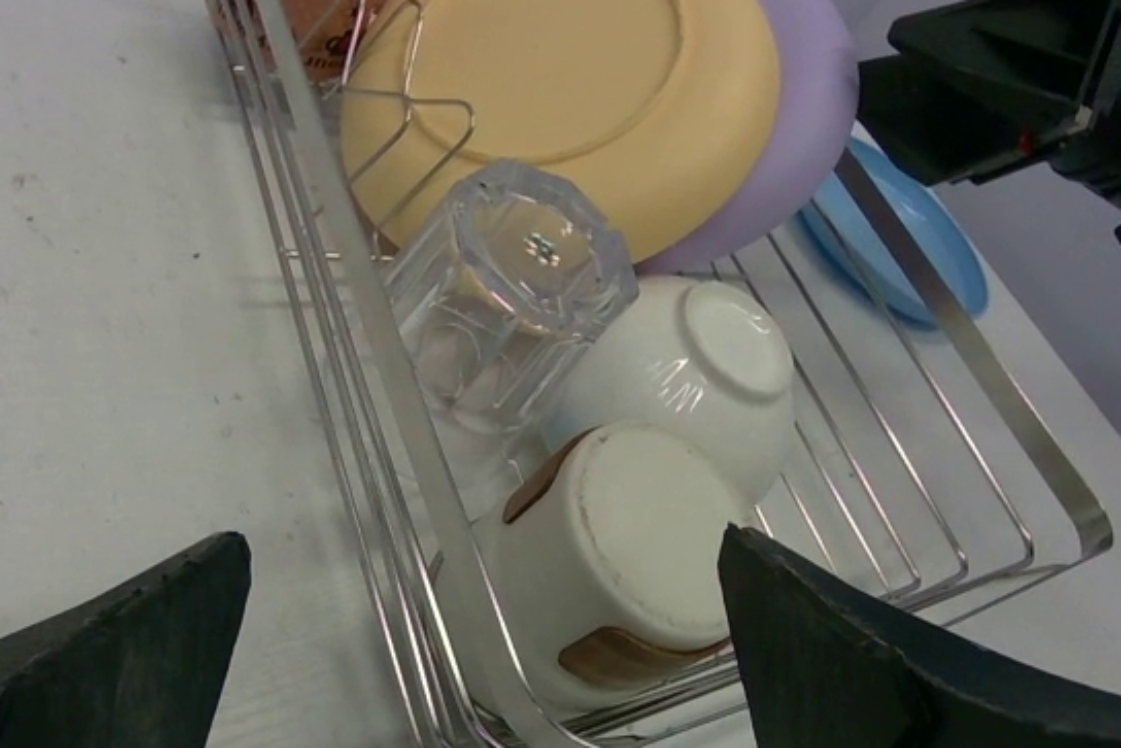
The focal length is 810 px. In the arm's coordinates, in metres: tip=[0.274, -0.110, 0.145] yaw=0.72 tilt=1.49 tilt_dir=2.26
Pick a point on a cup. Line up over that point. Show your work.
Cup: pixel (600, 553)
Going straight down, the gripper lands at: (307, 720)
Offset right in the image ≈ 0.043 m
Offset up in the image ≈ 0.020 m
Image right, in the arm's axes = (cos(yaw), sin(yaw)) = (cos(0.72), sin(0.72)) = (0.752, 0.659)
Image up, in the arm's axes = (-sin(yaw), cos(yaw)) = (-0.659, 0.752)
Move = offset right · image right + offset up · image up = 0.043 · (0.752, 0.659) + 0.020 · (-0.659, 0.752) = (0.019, 0.043) m
Target = tip + move = (0.274, -0.110) + (0.019, 0.043) = (0.293, -0.067) m
Distance to move = √(0.019² + 0.043²) = 0.047 m
Lined up before moving (within 0.02 m)? 0.047 ≥ 0.02, so no
